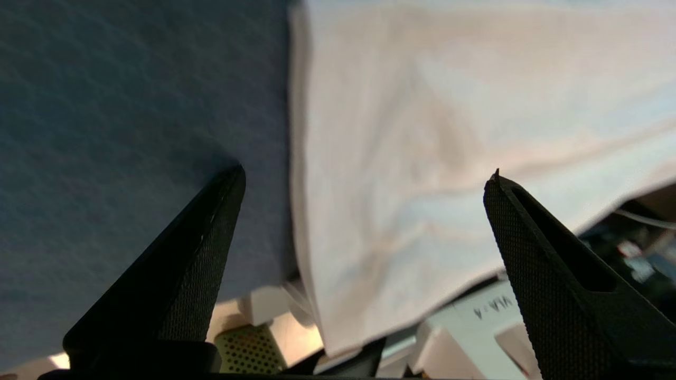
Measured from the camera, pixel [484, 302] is 45.4 centimeters away.
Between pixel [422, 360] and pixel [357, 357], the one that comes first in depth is pixel [357, 357].
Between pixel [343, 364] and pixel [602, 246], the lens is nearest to pixel [343, 364].
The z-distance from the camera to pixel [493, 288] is 46.8 centimeters.
